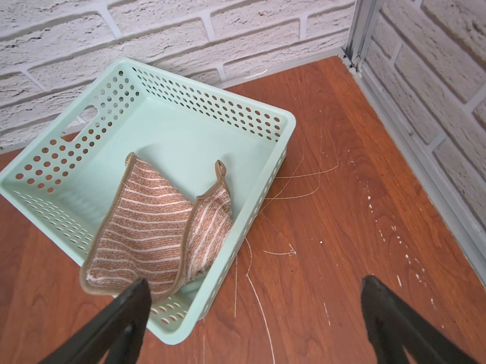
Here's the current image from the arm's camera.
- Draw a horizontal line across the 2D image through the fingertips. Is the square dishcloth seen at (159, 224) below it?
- No.
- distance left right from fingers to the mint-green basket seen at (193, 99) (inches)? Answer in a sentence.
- The lateral move that lines the hand up with the mint-green basket seen at (193, 99) is 4.6 in left.
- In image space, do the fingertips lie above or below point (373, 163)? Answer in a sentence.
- The fingertips appear below point (373, 163) in the picture.
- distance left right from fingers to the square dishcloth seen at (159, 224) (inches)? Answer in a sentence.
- The lateral move that lines the hand up with the square dishcloth seen at (159, 224) is 5.7 in left.
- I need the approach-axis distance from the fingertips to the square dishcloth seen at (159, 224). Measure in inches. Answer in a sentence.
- Looking down the gripper's axis, the fingertips are behind the square dishcloth seen at (159, 224) by 6.9 in.
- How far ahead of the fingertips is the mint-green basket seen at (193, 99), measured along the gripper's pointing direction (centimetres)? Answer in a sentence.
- Along the gripper's pointing direction, the mint-green basket seen at (193, 99) lies ahead of the fingertips by 31.0 cm.
